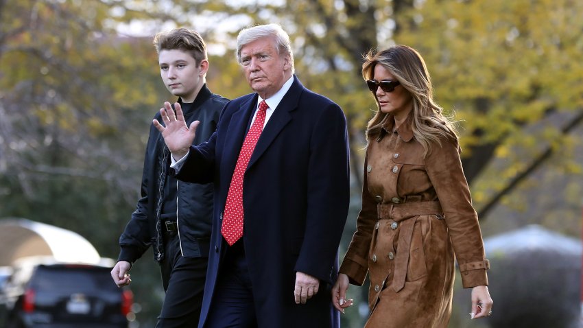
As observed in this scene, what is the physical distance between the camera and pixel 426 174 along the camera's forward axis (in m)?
9.41

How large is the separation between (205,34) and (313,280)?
80.1 feet

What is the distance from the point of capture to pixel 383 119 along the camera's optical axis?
32.7 ft

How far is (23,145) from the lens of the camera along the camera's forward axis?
29766 mm

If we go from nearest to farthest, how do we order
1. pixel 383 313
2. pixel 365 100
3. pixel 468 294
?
pixel 383 313
pixel 365 100
pixel 468 294

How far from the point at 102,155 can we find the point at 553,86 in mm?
7068

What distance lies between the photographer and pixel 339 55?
34469 mm

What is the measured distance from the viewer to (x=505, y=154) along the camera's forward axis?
116 feet

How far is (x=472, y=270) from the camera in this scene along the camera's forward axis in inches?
360

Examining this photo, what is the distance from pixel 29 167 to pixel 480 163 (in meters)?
8.79

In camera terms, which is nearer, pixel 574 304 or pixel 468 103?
pixel 468 103

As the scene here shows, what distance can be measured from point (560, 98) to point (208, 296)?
75.1 ft

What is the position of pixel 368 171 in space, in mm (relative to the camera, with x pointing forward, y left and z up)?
(9828, -363, -34)

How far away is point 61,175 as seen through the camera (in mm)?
35812

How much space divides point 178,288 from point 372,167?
1378 millimetres

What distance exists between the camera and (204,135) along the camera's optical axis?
1098 centimetres

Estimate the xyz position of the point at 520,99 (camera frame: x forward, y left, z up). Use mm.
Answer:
(32875, -3602, 1021)

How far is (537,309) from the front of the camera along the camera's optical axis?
4172 cm

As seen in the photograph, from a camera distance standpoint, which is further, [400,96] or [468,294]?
[468,294]

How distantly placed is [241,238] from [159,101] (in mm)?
37273

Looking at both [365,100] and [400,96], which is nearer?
[400,96]

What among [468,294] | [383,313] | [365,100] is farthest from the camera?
[468,294]

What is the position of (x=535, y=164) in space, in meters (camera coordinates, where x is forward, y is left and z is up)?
(36.41, -4.25, -0.01)
